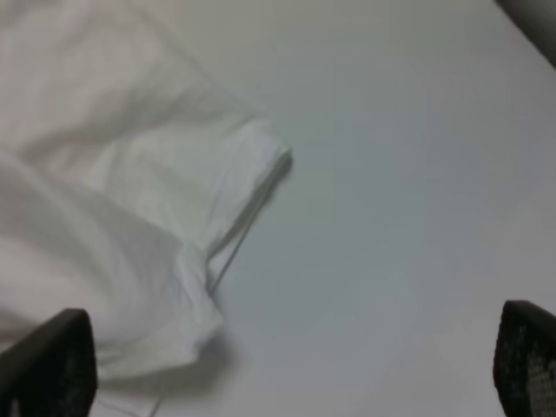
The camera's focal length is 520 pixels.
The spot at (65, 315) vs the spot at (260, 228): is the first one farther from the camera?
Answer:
No
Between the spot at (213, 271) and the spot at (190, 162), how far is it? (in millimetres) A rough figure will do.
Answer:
About 69 mm
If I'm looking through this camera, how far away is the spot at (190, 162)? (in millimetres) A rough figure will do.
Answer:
About 317 mm
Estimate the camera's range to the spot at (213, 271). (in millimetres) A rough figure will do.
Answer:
About 324 mm
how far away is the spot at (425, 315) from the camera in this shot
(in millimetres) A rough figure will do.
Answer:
About 378 mm
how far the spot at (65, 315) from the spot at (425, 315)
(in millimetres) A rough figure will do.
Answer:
About 311 mm
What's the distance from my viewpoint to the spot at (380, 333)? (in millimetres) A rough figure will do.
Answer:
About 363 mm
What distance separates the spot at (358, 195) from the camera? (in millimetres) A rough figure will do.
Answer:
About 366 mm
